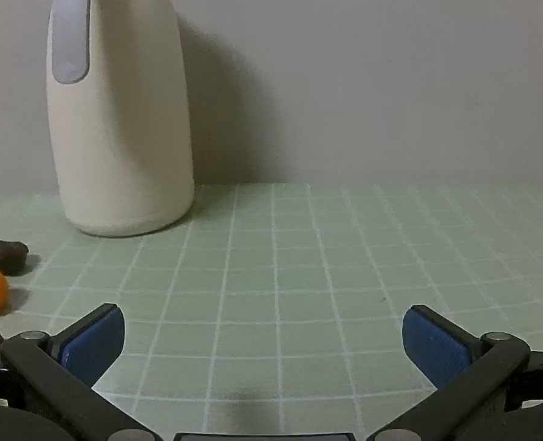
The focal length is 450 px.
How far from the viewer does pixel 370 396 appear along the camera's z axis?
8.58 inches

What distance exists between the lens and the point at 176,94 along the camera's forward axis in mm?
367

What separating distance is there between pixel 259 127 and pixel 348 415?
35.5cm

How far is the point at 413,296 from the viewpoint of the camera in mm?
299

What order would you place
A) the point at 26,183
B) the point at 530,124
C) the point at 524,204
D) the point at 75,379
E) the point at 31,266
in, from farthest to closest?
the point at 26,183 > the point at 530,124 > the point at 524,204 > the point at 31,266 > the point at 75,379

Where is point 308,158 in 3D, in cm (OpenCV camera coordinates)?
(4.2, -7.0, 51.0)

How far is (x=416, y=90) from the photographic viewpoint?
18.75 inches

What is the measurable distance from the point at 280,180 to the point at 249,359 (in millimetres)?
301

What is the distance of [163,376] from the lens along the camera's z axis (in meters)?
0.23

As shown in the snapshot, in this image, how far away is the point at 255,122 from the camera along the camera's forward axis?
1.624 feet

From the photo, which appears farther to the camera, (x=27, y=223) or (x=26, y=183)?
(x=26, y=183)

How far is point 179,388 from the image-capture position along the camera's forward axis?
0.23 m

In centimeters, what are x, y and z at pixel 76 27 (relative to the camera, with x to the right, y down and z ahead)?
(-13.1, -12.9, 26.7)

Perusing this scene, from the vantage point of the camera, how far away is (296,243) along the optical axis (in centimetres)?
37.3

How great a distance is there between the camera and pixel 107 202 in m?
0.36

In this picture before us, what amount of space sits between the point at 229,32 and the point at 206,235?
0.737 feet

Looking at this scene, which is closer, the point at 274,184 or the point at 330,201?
the point at 330,201

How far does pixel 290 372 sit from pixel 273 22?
362 mm

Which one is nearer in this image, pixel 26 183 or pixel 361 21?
pixel 361 21

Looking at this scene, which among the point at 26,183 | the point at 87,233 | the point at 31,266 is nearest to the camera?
the point at 31,266

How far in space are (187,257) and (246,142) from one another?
0.20m

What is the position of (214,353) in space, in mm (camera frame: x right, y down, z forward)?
(-32, 76, 251)

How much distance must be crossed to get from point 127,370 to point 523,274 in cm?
28.8
